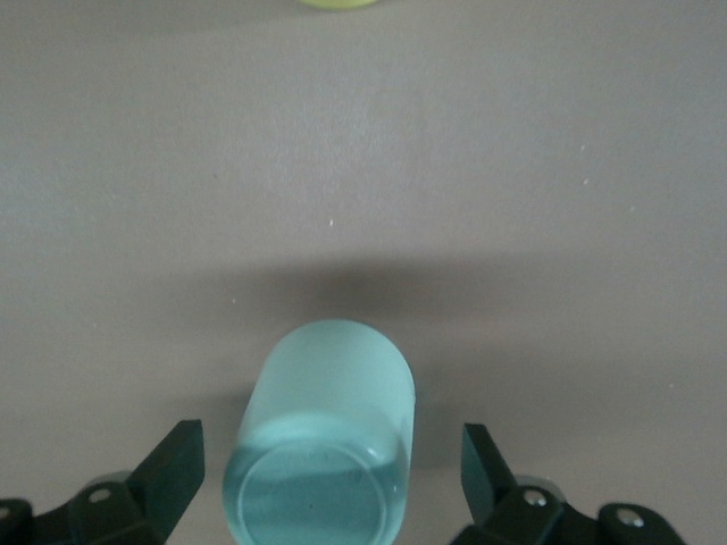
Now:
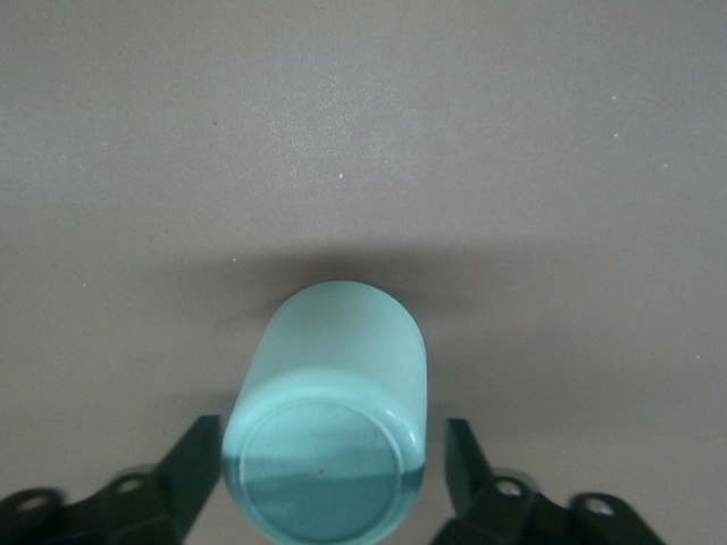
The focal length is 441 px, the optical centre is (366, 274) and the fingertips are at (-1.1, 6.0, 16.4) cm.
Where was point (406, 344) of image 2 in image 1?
[391, 382]
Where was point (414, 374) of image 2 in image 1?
[398, 409]
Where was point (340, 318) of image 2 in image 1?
[331, 358]
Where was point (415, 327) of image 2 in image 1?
[402, 361]
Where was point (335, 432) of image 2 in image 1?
[323, 471]
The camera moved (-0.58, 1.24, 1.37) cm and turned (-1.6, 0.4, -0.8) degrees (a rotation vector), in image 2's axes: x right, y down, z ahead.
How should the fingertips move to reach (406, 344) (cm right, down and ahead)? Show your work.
Match in image 1: (391, 382)
Lens distortion: small
Corrected for the turn = (391, 382) rotated by (1.6, -0.4, 0.8) degrees = (386, 369)
Parallax in y = 369 - 344 = 25 px
Pixels from centre = 369 - 274 = 95 px
Depth = (focal length * move down - pixels from centre * move ahead) / parallax = (441 * 1.24 - 95 * 1.37) / 25 = (546.84 - 130.15) / 25 = 416.69 / 25 = 16.7 cm
Right of the camera = (x - centre x) * depth / focal length = (406 - 366) * 16.7 / 441 = 1.5 cm
Down from the camera = (y - centre y) * depth / focal length = (344 - 274) * 16.7 / 441 = 2.7 cm
From the fingertips = (right, down, depth) - fingertips = (1.5, 2.7, 16.7) - (-1.1, 6.0, 16.4) = (2.6, -3.3, 0.3) cm
Between the fingers? no
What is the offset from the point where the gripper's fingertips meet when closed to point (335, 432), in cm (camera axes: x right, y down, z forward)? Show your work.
Match in image 1: (323, 471)
Lens distortion: small
Corrected for the turn = (323, 471) rotated by (1.6, -0.4, 0.8) degrees = (318, 456)
Parallax in y = 456 - 432 = 24 px
Pixels from centre = 456 - 274 = 182 px
Depth = (focal length * move down - pixels from centre * move ahead) / parallax = (441 * 1.24 - 182 * 1.37) / 24 = (546.84 - 249.34) / 24 = 297.5 / 24 = 12.4 cm
Right of the camera = (x - centre x) * depth / focal length = (335 - 366) * 12.4 / 441 = -0.9 cm
Down from the camera = (y - centre y) * depth / focal length = (432 - 274) * 12.4 / 441 = 4.4 cm
From the fingertips = (right, down, depth) - fingertips = (-0.9, 4.4, 12.4) - (-1.1, 6.0, 16.4) = (0.2, -1.6, -4.0) cm
Between the fingers? no
